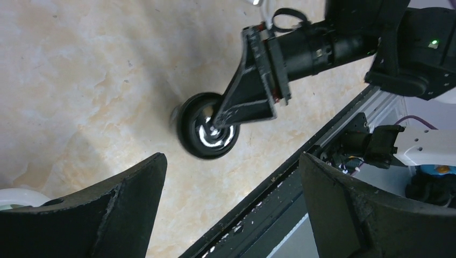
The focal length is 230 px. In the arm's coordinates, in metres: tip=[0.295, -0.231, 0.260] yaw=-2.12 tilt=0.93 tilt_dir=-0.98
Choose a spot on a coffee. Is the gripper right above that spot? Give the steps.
Coffee: pixel (207, 134)
Spot straight below the gripper: (155, 134)
Gap right in the picture ≈ 0.042 m
Gap up in the picture ≈ 0.006 m
Picture right, in the arm's axes = (cos(yaw), sin(yaw)) = (cos(-2.12), sin(-2.12)) = (-0.522, -0.853)
Picture up, in the arm's axes = (-sin(yaw), cos(yaw)) = (0.853, -0.522)
Move = gap right × picture right + gap up × picture up = 0.042 × (-0.522, -0.853) + 0.006 × (0.853, -0.522) = (-0.017, -0.039) m
New position = tip + move = (0.295, -0.231) + (-0.017, -0.039) = (0.278, -0.270) m
Distance to move = √((-0.017)² + (-0.039)²) = 0.043 m
Lined up (within 0.02 m)? 0.043 ≥ 0.02, so no
